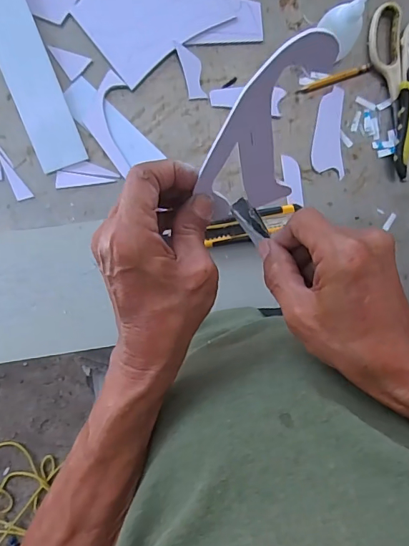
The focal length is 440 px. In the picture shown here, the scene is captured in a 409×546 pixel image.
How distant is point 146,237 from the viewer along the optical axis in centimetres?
25.7

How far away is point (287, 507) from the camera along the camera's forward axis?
23.6 cm

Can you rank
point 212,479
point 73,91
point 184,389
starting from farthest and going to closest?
point 73,91 → point 184,389 → point 212,479

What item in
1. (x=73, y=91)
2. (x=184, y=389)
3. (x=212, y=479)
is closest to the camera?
(x=212, y=479)

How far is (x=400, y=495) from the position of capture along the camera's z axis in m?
0.22

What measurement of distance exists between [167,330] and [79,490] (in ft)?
0.40

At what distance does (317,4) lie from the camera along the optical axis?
49.3cm

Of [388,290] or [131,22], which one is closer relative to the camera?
[388,290]

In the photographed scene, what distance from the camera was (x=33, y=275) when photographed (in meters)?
0.47

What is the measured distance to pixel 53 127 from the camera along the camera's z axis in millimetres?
466

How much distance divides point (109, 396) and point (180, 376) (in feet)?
0.18

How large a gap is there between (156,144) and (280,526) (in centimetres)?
38.3

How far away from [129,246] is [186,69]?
30.6cm

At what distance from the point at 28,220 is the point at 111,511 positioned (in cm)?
31.0

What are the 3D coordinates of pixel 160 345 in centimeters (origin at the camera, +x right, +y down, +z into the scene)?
(-2.7, 4.5, 26.9)

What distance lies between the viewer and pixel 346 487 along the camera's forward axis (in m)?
0.23

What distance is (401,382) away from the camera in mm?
252

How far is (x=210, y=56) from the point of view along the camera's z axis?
484 mm

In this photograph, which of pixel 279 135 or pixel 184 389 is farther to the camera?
pixel 279 135

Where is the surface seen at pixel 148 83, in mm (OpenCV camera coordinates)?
(-61, -205, 479)

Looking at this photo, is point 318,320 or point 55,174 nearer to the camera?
point 318,320

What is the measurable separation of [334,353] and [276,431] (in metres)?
0.06

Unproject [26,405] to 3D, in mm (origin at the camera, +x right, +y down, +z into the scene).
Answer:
(-498, 371, 1222)
